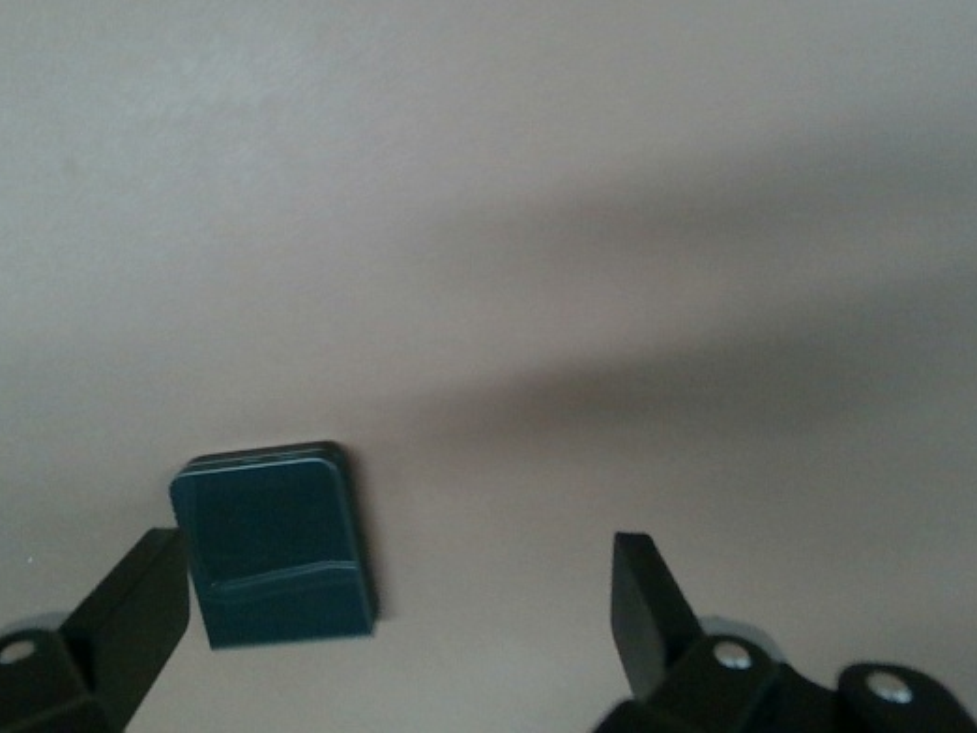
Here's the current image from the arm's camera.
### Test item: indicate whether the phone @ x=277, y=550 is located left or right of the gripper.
Left

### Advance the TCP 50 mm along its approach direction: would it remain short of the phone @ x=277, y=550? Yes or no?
Yes

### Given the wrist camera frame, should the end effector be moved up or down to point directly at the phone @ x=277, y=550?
Down

